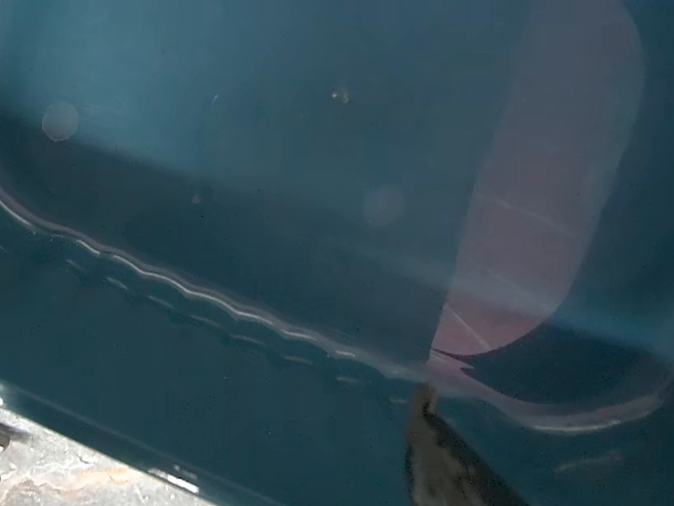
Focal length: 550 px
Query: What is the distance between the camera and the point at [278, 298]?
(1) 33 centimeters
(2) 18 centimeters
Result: 2
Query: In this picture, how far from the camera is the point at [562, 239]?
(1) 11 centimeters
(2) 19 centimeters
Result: 2
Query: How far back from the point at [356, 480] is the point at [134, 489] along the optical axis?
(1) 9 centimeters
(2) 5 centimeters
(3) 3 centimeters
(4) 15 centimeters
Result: 2
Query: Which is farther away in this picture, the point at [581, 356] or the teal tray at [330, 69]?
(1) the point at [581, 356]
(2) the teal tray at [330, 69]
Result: 1
